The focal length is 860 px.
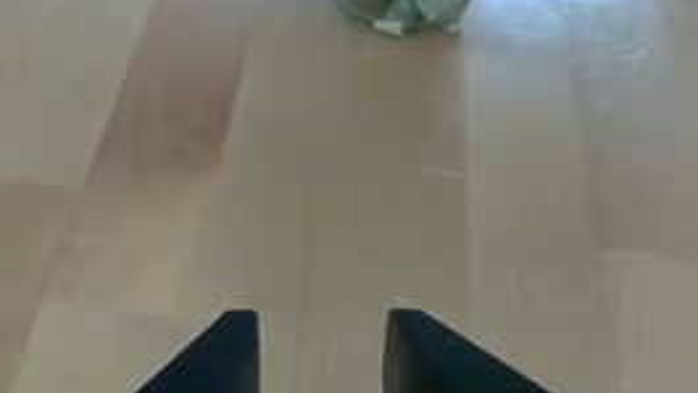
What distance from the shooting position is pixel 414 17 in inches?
15.39

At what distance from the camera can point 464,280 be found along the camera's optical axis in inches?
12.01

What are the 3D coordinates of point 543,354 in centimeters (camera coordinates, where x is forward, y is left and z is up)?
(28.9, -6.2, -5.1)

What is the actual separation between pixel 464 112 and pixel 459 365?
282 millimetres

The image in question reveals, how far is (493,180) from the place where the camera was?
340 mm

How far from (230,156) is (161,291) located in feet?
0.223

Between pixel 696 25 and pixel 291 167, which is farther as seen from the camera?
pixel 696 25

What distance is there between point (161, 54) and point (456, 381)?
1.004ft

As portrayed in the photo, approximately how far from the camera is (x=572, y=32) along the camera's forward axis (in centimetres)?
41.1

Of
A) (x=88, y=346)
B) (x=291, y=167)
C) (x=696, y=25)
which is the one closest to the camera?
(x=88, y=346)

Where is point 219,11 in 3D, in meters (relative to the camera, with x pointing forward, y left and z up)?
(0.391, 0.061, 0.085)

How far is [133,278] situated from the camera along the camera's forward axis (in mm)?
285

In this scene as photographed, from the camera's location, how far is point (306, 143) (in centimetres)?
34.0

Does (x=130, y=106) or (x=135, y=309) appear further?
(x=130, y=106)

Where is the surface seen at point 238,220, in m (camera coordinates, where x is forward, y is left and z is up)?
(0.309, 0.041, -0.009)

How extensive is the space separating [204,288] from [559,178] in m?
0.148

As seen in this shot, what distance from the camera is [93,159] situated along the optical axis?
320mm

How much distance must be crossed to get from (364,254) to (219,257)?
5.1cm

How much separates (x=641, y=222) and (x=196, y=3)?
212 millimetres

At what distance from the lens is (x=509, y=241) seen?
0.320 meters

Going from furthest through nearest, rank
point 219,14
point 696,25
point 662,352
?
point 696,25, point 219,14, point 662,352

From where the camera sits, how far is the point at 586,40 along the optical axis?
1.337 feet

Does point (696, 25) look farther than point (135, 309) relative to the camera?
Yes
